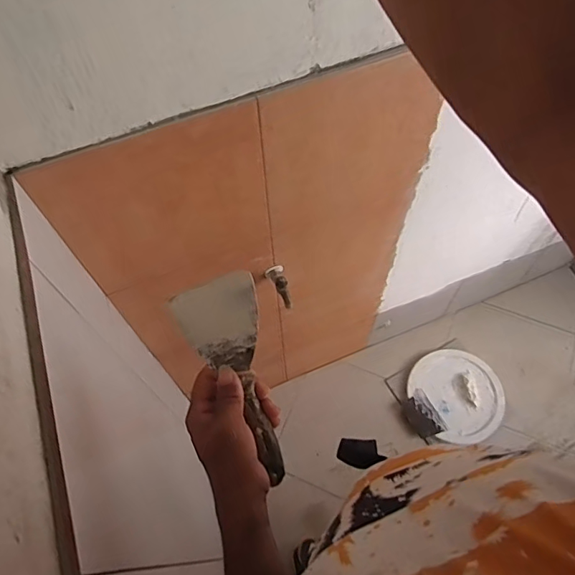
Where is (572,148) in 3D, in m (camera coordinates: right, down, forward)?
(0.133, -0.065, 0.226)

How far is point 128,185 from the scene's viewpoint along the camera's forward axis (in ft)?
2.092

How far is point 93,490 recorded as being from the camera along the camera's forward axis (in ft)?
1.460

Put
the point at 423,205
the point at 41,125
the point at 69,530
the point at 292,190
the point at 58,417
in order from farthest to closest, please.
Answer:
the point at 423,205 → the point at 292,190 → the point at 41,125 → the point at 58,417 → the point at 69,530

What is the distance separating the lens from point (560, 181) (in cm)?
23.6

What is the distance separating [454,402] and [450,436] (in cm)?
11.7

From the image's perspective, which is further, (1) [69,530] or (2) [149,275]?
(2) [149,275]

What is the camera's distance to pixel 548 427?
1707 millimetres

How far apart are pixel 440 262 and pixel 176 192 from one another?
1077 mm

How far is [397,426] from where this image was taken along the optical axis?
1.668 m

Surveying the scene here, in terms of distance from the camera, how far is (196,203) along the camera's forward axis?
73.6 cm

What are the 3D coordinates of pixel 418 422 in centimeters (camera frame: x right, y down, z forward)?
(45.3, 46.8, 167.4)

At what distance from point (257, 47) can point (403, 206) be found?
1.864 ft

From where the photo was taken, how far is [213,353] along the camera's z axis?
488 millimetres

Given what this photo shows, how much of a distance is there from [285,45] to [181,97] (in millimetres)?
138

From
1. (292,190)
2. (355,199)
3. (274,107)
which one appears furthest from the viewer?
(355,199)

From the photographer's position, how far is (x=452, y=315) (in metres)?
1.824

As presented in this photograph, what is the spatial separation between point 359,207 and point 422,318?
36.62 inches

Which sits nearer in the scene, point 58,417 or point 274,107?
point 58,417

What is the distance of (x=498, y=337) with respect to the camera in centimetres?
176.0

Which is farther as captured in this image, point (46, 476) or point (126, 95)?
point (126, 95)

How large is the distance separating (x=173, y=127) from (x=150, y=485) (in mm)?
533

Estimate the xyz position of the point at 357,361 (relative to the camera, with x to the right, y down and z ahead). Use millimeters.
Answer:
(252, 268, 1744)
